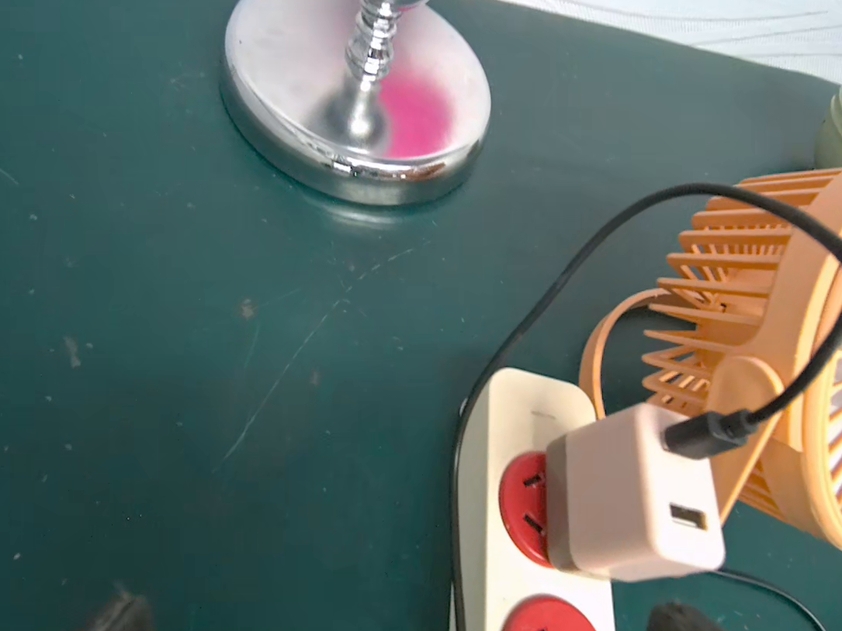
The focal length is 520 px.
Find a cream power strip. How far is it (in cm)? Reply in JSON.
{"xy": [539, 614], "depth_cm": 15.8}
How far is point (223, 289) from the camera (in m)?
0.213
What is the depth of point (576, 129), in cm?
33.2
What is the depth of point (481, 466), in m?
0.183
